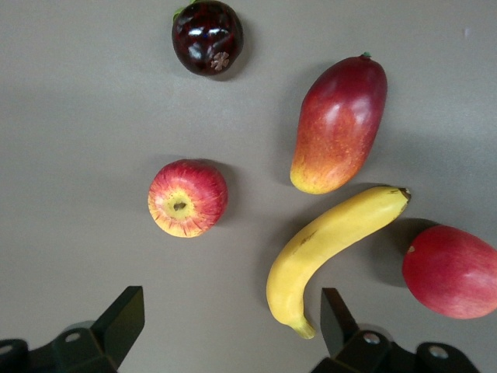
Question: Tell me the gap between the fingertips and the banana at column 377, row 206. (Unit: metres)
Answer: 0.169 m

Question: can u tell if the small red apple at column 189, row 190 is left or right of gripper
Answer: left

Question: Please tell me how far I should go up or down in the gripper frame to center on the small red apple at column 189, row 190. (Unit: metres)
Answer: up 0.053 m

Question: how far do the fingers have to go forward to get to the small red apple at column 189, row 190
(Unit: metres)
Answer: 0.101 m

